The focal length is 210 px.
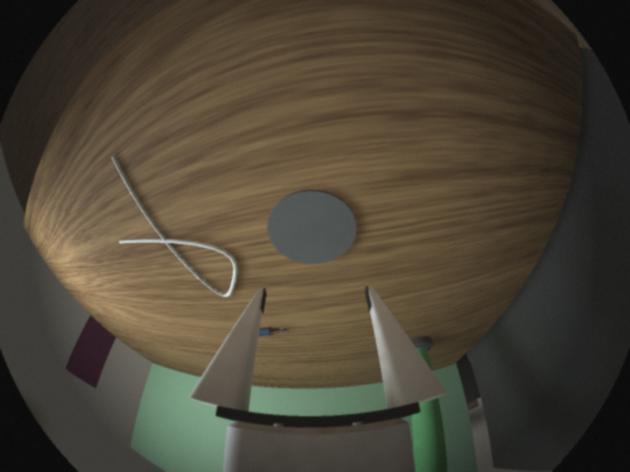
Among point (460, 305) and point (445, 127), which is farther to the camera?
point (460, 305)

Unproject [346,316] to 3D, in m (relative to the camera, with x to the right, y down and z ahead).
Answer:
(0.047, 0.122, 0.299)

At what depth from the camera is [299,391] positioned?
66.2 cm

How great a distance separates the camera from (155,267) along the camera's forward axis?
24.7 cm

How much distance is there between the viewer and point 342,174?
167 mm

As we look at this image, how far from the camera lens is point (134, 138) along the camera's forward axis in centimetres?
13.5

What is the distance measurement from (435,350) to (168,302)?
641 mm

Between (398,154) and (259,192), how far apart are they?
0.124m

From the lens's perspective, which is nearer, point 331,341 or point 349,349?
point 331,341

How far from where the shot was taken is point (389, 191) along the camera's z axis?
0.175m

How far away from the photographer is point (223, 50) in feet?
0.331

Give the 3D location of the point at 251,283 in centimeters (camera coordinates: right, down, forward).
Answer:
(-8.2, 6.1, 25.4)

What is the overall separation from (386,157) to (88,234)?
471 millimetres

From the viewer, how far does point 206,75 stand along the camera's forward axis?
112 millimetres

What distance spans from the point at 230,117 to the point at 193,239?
5.65 inches

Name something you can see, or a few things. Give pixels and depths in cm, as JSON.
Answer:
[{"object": "coaster", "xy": [311, 226], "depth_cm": 19.4}]

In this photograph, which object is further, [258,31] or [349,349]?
[349,349]

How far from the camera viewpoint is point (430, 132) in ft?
0.456
